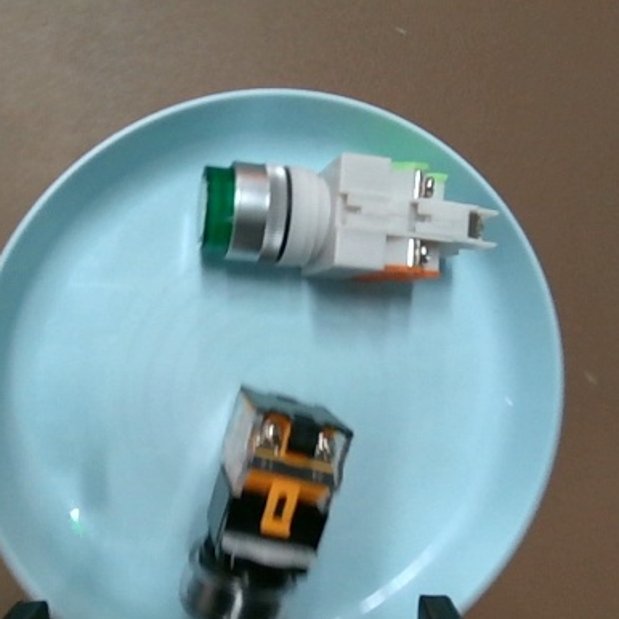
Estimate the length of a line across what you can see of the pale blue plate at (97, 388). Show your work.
Real span ≈ 18.4 cm
Edges: (16, 577), (508, 208)
Span in pixels = √((508 − 16)² + (577 − 208)²) = 615 px
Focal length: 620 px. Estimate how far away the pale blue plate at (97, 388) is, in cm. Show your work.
Distance from the camera = focal length × real span / span in pixels = 620 × 18.4 / 615 = 18.5 cm
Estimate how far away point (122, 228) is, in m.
0.183
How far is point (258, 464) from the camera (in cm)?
17.0
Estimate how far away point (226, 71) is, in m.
0.189
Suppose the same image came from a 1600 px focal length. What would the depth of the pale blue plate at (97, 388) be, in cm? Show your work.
Distance from the camera = focal length × real span / span in pixels = 1600 × 18.4 / 615 = 47.9 cm
